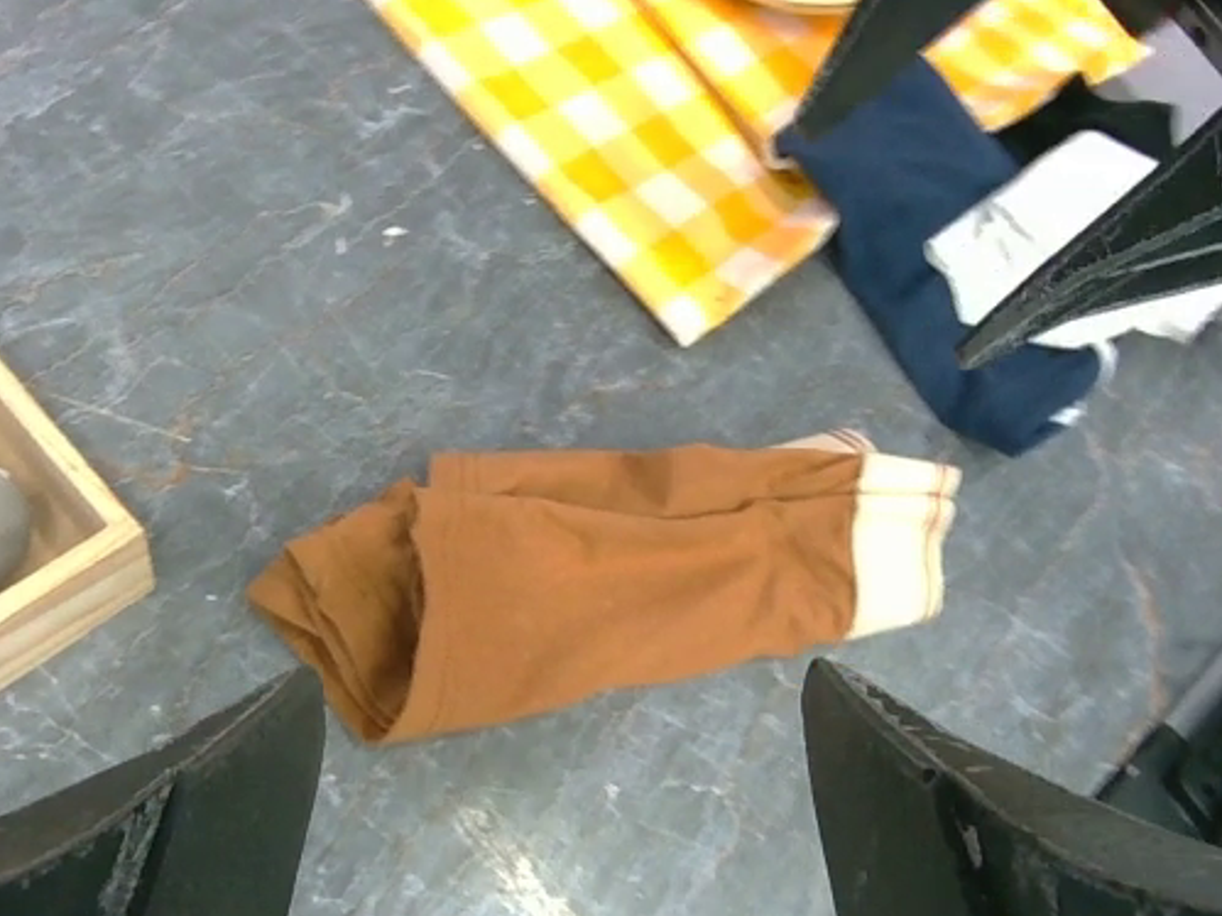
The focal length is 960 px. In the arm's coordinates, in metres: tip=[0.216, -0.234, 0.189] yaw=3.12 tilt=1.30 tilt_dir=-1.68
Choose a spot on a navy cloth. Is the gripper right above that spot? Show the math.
Navy cloth: pixel (904, 162)
Spot straight below the gripper: (398, 841)
Gap right in the image ≈ 0.202 m
Gap up in the image ≈ 0.305 m
Image right, in the arm's axes = (cos(yaw), sin(yaw)) = (cos(3.12), sin(3.12)) = (-1.000, 0.022)
Image up, in the arm's axes = (-sin(yaw), cos(yaw)) = (-0.022, -1.000)
Move = gap right · image right + gap up · image up = 0.202 · (-1.000, 0.022) + 0.305 · (-0.022, -1.000) = (-0.209, -0.301) m
New position = tip + move = (0.216, -0.234) + (-0.209, -0.301) = (0.007, -0.535) m
Length of the move = √((-0.209)² + (-0.301)²) = 0.366 m
Lined up (within 0.02 m)? 0.366 ≥ 0.02, so no
